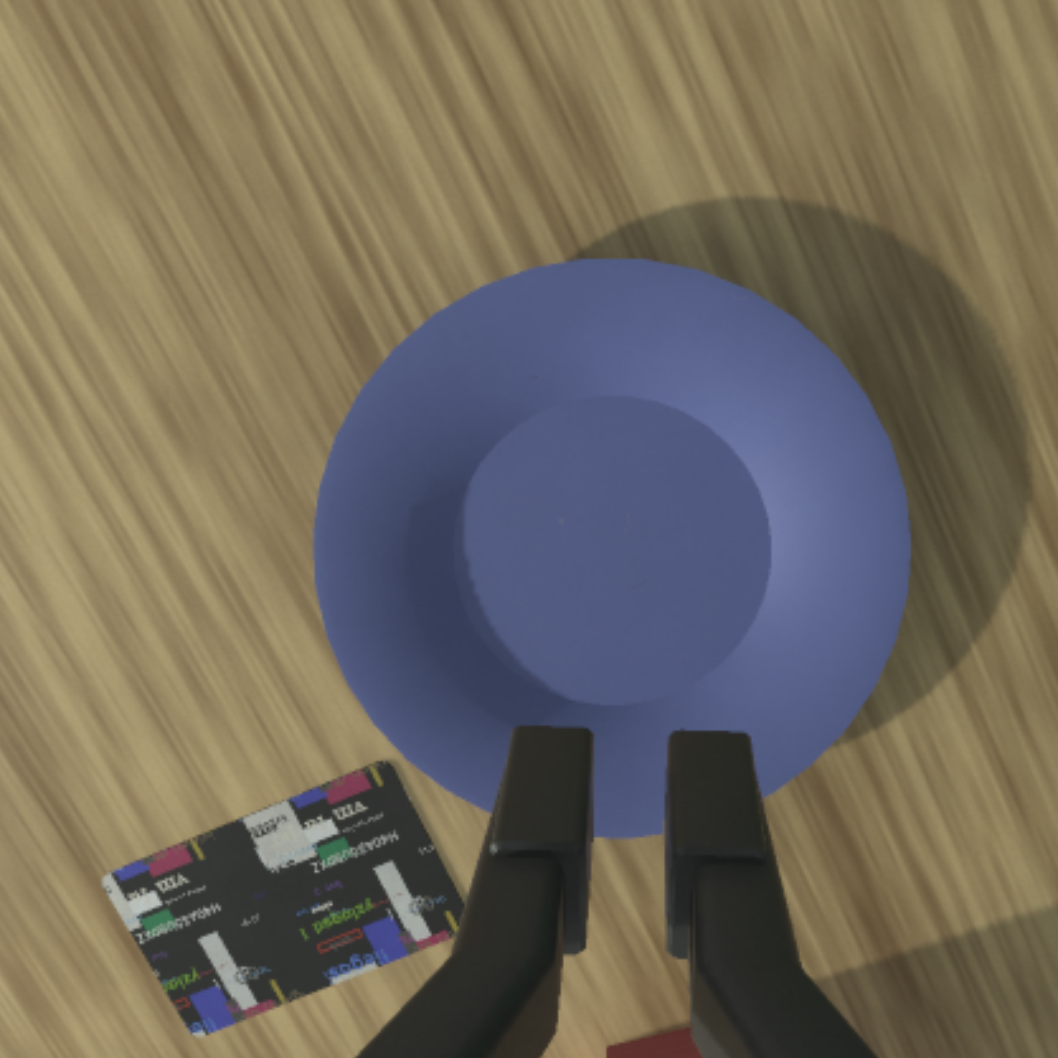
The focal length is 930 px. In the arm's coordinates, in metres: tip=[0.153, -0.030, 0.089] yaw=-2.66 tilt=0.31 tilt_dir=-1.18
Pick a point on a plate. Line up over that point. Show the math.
Plate: at (610, 531)
Going straight down, the gripper lands at: (622, 527)
Gap right in the image ≈ -0.003 m
Gap up in the image ≈ -0.001 m
Image right, in the arm's axes = (cos(yaw), sin(yaw)) = (cos(-2.66), sin(-2.66)) = (-0.886, -0.463)
Image up, in the arm's axes = (-sin(yaw), cos(yaw)) = (0.463, -0.886)
Move = gap right × image right + gap up × image up = -0.003 × (-0.886, -0.463) + (-0.001) × (0.463, -0.886) = (0.002, 0.002) m
Target = tip + move = (0.153, -0.030) + (0.002, 0.002) = (0.155, -0.028) m
Length of the move = √(0.002² + 0.002²) = 0.003 m
Already lined up (within 0.02 m)? 0.003 < 0.02, so yes
